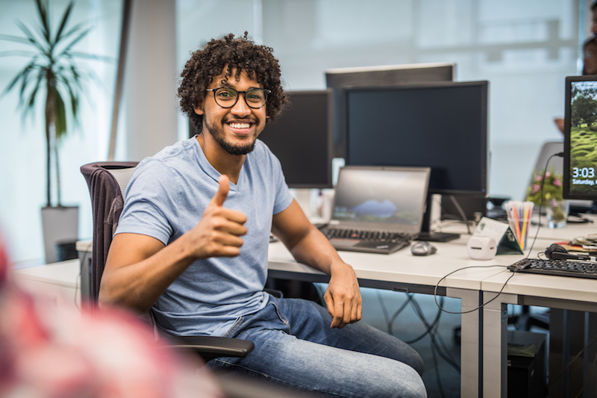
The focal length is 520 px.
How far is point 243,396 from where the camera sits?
34cm

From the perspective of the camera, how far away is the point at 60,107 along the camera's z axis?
146 inches

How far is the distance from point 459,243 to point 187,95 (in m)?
1.07

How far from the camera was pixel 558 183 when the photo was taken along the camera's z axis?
2074 mm

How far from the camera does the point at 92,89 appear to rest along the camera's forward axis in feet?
14.4

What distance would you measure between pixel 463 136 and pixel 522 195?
321cm

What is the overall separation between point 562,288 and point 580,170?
24.2 inches

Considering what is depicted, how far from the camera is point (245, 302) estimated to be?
132 cm

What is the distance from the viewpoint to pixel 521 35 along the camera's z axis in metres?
4.58

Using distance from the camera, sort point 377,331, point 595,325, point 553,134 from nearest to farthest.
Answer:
point 377,331, point 595,325, point 553,134

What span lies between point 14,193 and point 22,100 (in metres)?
0.70

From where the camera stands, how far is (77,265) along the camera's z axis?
7.39 ft

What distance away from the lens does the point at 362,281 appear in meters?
1.45

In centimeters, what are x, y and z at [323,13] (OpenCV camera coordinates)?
(26, -195, 545)

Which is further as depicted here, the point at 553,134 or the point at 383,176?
the point at 553,134

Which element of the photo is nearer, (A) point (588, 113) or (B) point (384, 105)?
(A) point (588, 113)

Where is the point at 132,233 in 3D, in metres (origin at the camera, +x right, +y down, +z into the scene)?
(-0.34, 0.07, 1.08)

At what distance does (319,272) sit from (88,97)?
3388 millimetres

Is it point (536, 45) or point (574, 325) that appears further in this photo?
point (536, 45)

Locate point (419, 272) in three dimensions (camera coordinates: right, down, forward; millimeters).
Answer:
(321, 195, 1386)

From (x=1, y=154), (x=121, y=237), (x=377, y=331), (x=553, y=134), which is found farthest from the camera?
(x=553, y=134)

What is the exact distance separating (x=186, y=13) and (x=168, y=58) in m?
0.94

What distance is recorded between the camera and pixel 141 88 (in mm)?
4301
